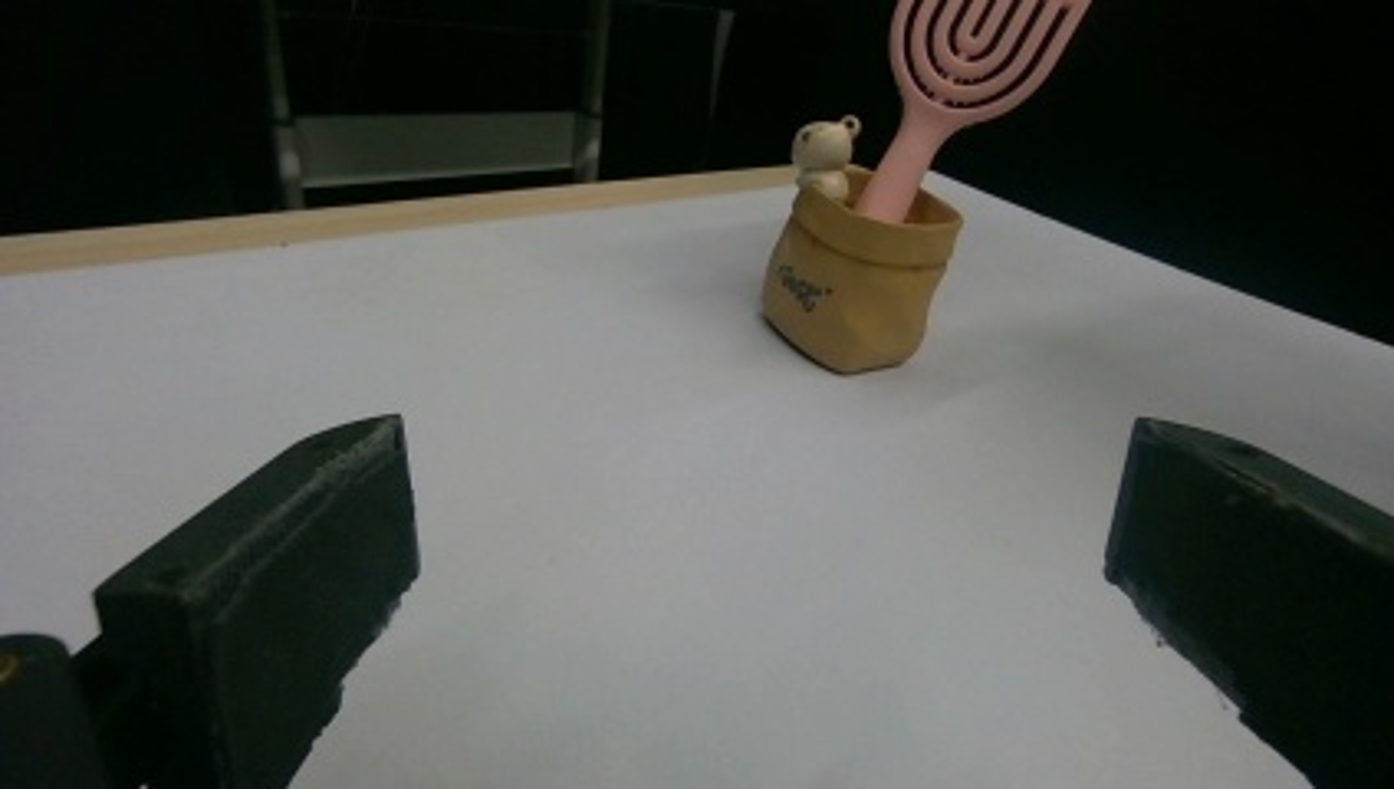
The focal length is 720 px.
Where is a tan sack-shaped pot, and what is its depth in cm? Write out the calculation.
Location: (853, 271)
Edge pixels: (779, 244), (927, 298)
Apparent span = sqrt((927 - 779)^2 + (298 - 244)^2) = 158 px
Real span ≈ 7.5 cm
Depth = focal length * real span / apparent span = 720 * 7.5 / 158 = 34.2 cm
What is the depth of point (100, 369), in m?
0.259
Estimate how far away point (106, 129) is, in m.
1.130
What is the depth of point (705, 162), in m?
1.835
